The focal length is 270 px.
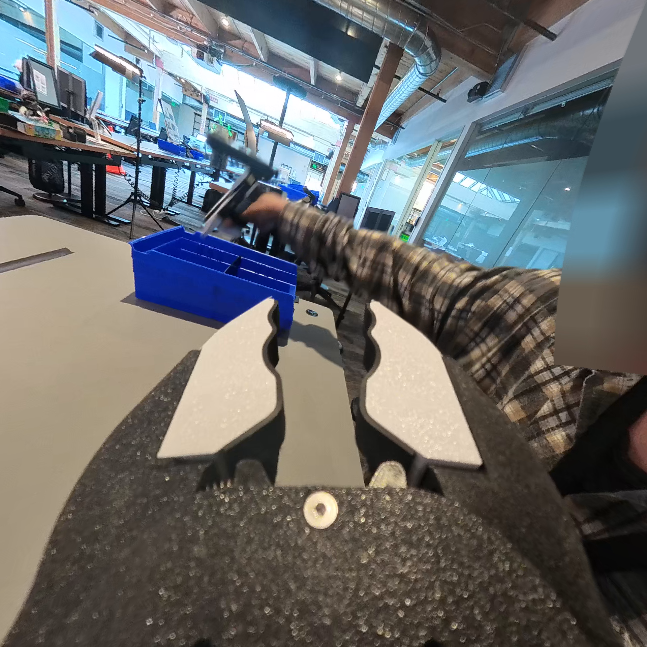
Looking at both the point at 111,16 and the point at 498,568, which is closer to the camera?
the point at 498,568

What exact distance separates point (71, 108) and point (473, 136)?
175.48 inches

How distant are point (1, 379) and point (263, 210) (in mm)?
418

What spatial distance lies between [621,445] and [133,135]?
6404 millimetres

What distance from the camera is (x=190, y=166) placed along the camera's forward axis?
3.76 m

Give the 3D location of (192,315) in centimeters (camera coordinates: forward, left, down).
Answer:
(50.5, 24.3, -1.4)

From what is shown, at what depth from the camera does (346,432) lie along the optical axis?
15.22 inches

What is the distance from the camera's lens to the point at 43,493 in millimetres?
215

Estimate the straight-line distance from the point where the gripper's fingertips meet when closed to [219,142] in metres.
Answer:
0.46

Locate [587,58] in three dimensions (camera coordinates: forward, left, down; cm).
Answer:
(200.2, -194.5, -195.7)

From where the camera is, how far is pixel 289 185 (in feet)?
8.82

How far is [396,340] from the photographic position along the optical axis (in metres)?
0.10

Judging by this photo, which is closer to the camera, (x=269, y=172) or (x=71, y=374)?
(x=71, y=374)

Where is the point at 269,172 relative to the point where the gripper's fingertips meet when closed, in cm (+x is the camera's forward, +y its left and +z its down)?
(35.6, 9.9, -26.8)

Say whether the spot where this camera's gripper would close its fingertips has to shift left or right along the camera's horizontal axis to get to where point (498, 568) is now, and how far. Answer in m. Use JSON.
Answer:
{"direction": "right", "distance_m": 0.029}

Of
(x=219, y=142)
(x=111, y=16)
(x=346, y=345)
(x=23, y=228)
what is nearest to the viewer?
(x=219, y=142)

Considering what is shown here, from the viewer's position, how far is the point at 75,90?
259.3 centimetres

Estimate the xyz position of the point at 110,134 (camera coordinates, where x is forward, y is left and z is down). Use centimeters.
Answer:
(269.5, 211.3, -187.9)

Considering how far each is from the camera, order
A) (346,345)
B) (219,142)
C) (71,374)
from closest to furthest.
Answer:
(71,374), (219,142), (346,345)

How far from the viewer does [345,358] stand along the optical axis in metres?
2.07

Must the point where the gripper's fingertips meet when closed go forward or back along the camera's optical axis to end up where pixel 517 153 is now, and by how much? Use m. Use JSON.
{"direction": "forward", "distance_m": 2.553}

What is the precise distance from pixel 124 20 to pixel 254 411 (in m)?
8.21

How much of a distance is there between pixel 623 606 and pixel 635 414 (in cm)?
14.6

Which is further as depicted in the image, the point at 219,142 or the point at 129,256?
the point at 129,256

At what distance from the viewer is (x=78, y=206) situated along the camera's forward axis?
9.104 ft

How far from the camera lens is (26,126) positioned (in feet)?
5.08

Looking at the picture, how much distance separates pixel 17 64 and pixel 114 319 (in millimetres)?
3683
